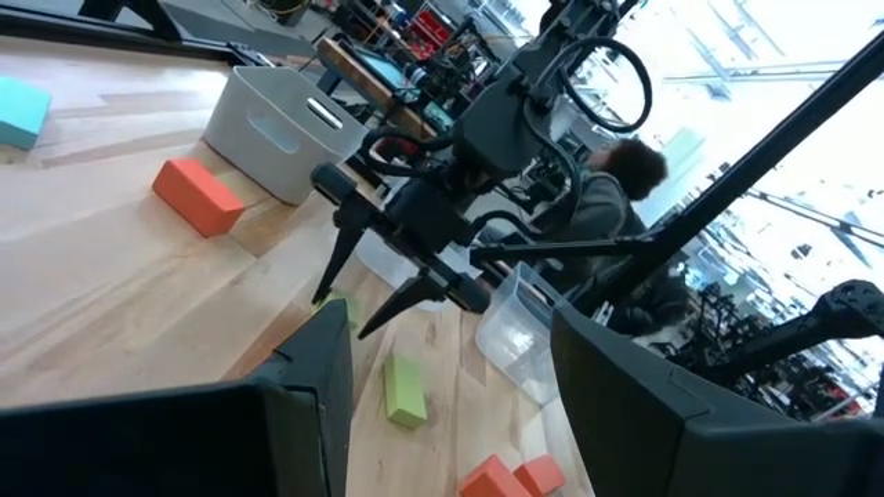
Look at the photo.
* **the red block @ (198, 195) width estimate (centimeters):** 3.9
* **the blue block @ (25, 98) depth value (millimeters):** 309
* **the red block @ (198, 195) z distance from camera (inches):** 13.8
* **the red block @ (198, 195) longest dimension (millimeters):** 68
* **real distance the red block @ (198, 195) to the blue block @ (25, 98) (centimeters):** 12.3
